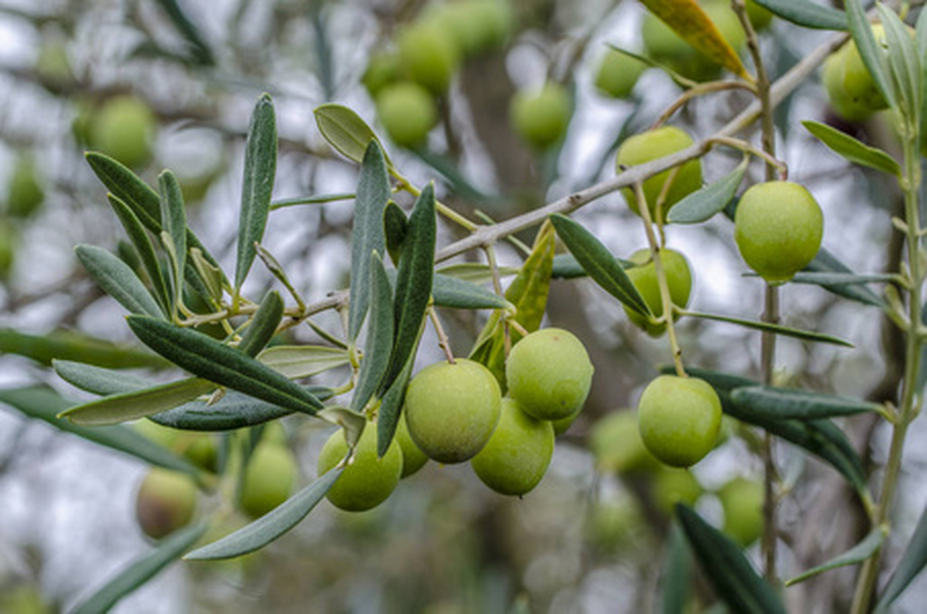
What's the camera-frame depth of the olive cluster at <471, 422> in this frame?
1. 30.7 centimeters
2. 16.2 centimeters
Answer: 1. 30.7 centimeters
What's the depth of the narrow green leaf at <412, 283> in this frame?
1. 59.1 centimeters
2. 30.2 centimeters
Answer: 2. 30.2 centimeters
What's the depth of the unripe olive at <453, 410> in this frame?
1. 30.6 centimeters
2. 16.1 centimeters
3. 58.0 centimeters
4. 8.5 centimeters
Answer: 1. 30.6 centimeters
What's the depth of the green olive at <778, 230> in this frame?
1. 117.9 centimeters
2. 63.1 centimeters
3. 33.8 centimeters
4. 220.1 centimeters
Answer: 3. 33.8 centimeters
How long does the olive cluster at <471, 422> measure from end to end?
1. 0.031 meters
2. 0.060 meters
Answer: 2. 0.060 meters
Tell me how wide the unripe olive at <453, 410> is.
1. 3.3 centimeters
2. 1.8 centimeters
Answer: 2. 1.8 centimeters
